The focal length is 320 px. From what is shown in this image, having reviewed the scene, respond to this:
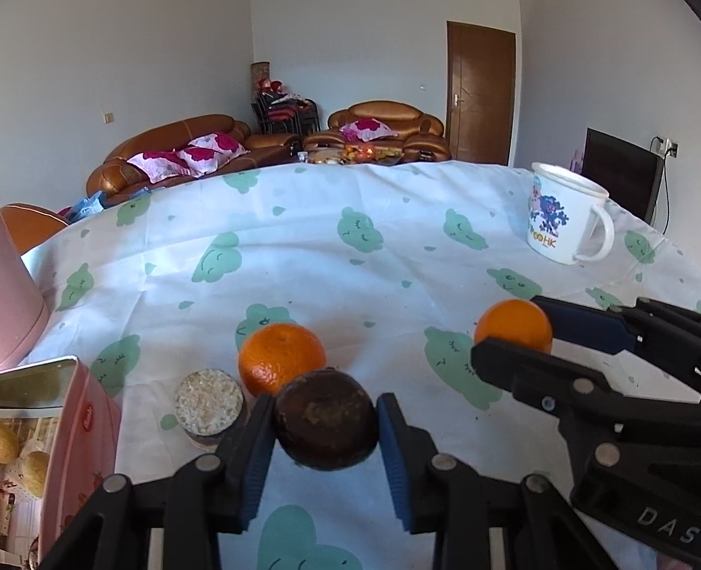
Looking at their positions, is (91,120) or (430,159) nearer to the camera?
(91,120)

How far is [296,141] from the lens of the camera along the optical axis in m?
3.305

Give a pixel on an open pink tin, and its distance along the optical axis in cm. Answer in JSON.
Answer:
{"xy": [73, 434], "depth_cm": 9.5}

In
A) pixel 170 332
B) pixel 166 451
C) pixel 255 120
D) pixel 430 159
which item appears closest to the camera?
pixel 166 451

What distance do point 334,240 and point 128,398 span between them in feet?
0.771

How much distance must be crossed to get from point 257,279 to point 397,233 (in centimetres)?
15.7

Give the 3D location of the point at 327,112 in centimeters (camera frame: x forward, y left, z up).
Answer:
(384.1, 26.1, 232.5)

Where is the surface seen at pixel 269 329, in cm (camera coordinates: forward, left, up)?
(16.5, 4.3, -2.3)

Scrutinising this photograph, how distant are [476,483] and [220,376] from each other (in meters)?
0.119

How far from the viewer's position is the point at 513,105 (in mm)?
3272

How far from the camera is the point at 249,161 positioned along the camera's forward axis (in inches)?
100.97

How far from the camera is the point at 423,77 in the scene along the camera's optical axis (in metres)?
3.359

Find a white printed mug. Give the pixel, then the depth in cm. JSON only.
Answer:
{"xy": [568, 220], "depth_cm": 28.1}

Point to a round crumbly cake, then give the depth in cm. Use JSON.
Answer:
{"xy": [208, 403], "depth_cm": 12.6}

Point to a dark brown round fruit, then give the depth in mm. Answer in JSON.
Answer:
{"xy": [326, 424], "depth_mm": 97}

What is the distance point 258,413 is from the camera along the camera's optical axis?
3.78 inches

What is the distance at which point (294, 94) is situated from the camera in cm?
371.2

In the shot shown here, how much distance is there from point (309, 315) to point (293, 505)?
0.134m

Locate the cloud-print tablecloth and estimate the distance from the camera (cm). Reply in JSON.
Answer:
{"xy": [314, 256], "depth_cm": 28.9}

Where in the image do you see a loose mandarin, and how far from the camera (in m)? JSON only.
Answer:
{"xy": [281, 358], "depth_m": 0.150}

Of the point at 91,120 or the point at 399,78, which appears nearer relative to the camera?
the point at 91,120

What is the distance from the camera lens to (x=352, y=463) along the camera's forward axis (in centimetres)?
9.6

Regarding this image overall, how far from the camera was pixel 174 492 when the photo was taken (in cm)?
5.5
